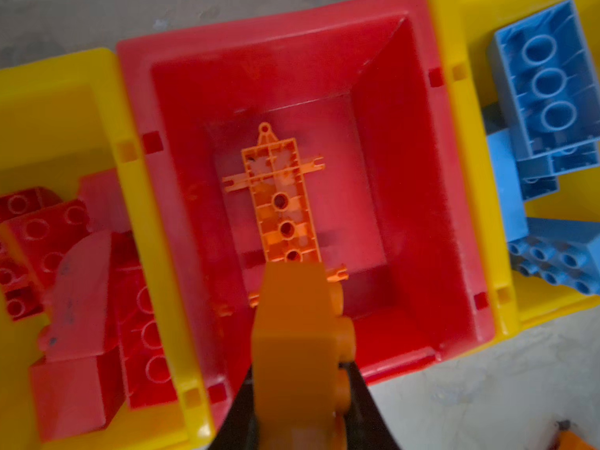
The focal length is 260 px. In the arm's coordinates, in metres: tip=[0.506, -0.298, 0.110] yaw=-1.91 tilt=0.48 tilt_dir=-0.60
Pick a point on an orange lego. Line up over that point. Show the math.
Orange lego: at (304, 334)
Going straight down, the gripper lands at: (303, 356)
Error right in the image ≈ -0.005 m
Error up in the image ≈ 0.023 m
Image right, in the arm's axes = (cos(yaw), sin(yaw)) = (cos(-1.91), sin(-1.91)) = (-0.333, -0.943)
Image up, in the arm's axes = (-sin(yaw), cos(yaw)) = (0.943, -0.333)
Move = error right × image right + error up × image up = -0.005 × (-0.333, -0.943) + 0.023 × (0.943, -0.333) = (0.023, -0.003) m
Target = tip + move = (0.506, -0.298) + (0.023, -0.003) = (0.529, -0.301) m
Distance to move = √(0.023² + (-0.003)²) = 0.023 m
Lined up before moving (within 0.02 m)? 0.023 ≥ 0.02, so no
